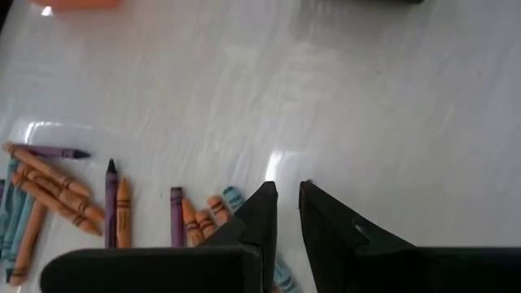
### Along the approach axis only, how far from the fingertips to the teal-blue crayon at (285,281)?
Something like 2.6 centimeters.

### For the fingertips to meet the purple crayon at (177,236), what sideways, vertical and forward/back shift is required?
7.0 centimeters left, 6.5 centimeters down and 5.5 centimeters forward from the fingertips.

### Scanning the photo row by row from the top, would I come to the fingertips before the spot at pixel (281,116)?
No.

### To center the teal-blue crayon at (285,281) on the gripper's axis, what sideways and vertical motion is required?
The in-plane displacement from the gripper axis to the teal-blue crayon at (285,281) amounts to 0.3 centimeters right and 7.5 centimeters down.

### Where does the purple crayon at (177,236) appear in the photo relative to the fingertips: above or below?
The purple crayon at (177,236) appears below the fingertips in the photo.

